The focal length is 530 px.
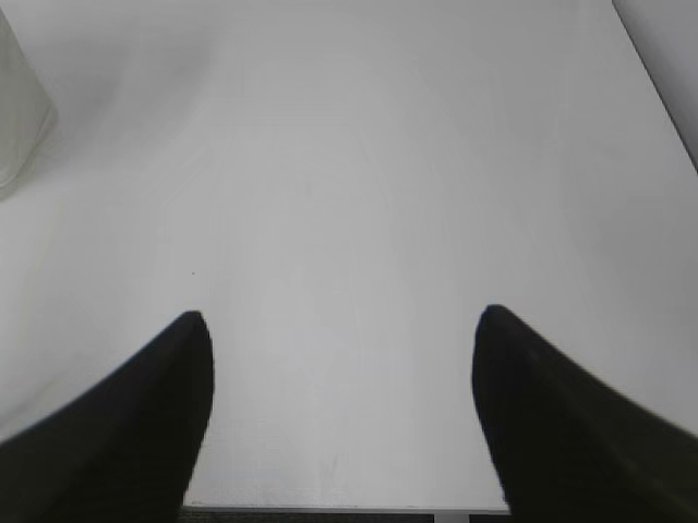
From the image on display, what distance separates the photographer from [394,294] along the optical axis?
32.6 cm

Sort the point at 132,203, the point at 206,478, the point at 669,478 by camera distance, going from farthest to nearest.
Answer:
the point at 132,203, the point at 206,478, the point at 669,478

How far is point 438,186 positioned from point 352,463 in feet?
0.639

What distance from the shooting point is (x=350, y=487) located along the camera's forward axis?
0.264 meters

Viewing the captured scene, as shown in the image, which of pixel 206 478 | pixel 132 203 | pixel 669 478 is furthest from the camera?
pixel 132 203

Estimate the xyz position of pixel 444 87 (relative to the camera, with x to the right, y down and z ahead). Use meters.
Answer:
(0.077, -0.127, 0.443)

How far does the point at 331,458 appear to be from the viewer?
0.272 meters

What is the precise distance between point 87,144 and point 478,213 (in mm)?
296

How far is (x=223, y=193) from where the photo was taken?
378mm

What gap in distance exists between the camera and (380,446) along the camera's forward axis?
0.274 m

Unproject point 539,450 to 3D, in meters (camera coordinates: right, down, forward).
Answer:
(0.031, 0.034, 0.088)

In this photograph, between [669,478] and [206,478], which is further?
[206,478]

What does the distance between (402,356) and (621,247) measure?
0.524 feet

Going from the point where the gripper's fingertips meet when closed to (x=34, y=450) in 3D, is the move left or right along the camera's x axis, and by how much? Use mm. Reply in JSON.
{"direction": "left", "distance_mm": 40}

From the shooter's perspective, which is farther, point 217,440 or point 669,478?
point 217,440

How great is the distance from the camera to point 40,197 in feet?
1.249

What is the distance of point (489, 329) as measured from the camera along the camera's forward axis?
0.362 ft

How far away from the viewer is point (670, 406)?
282 millimetres

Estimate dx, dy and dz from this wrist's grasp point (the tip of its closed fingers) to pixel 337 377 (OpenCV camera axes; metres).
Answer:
(-0.006, 0.050, 0.175)

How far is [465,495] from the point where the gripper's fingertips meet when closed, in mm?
179

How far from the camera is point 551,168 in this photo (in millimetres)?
385

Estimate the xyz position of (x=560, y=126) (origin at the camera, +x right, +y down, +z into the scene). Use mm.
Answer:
(159, -88, 410)

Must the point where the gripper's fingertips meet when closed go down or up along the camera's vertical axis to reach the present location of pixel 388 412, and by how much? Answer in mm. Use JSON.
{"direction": "down", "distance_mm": 65}

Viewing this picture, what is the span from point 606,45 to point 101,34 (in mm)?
455

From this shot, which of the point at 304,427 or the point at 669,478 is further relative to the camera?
the point at 304,427

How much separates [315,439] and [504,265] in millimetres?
156
